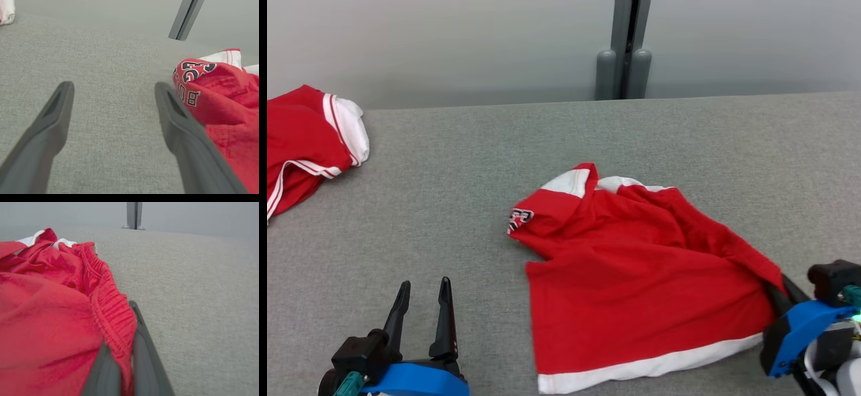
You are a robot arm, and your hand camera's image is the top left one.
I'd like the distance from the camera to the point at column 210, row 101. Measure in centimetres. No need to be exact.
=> Around 21 centimetres.
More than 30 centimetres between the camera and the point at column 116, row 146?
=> Nope.
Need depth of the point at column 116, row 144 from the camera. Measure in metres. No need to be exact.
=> The depth is 0.19 metres.
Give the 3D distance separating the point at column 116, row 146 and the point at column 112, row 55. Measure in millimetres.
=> Straight line: 146 millimetres.
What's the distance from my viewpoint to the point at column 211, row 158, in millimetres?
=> Around 68 millimetres.
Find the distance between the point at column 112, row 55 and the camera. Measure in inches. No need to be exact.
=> Depth: 12 inches.
